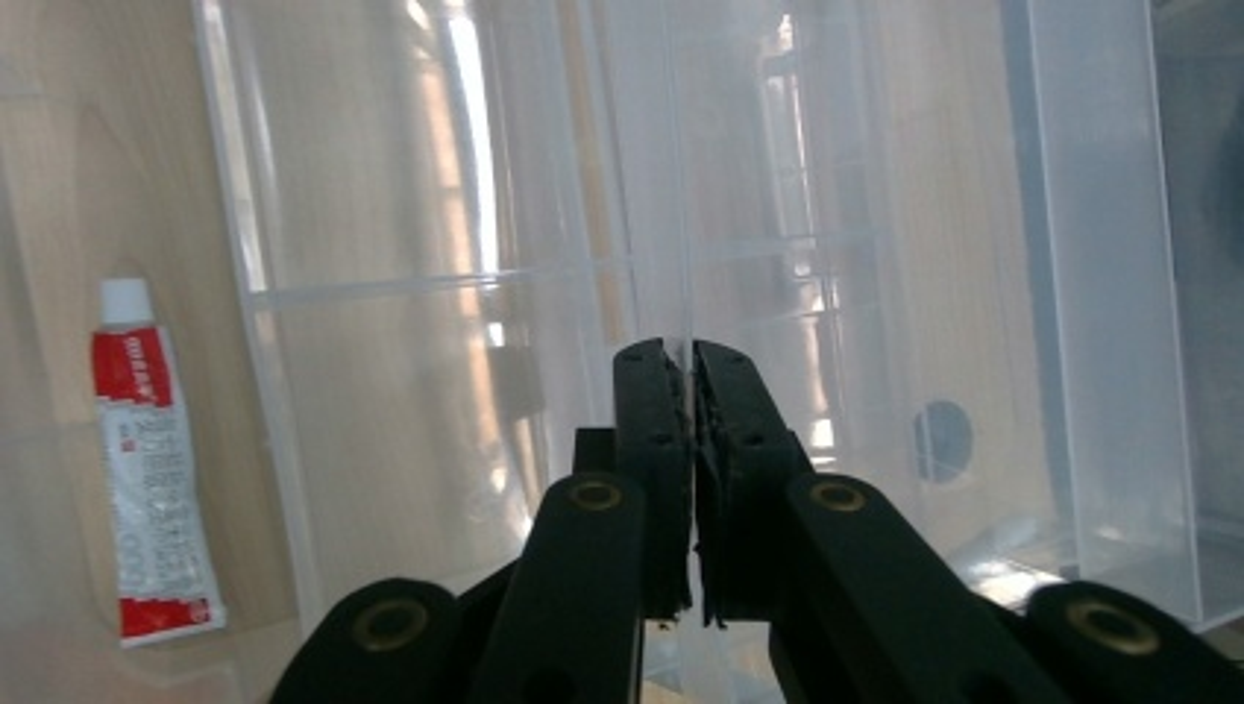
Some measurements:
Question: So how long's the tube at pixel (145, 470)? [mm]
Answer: I make the tube at pixel (145, 470) about 134mm.

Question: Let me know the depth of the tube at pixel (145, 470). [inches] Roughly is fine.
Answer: Estimated at 9in.

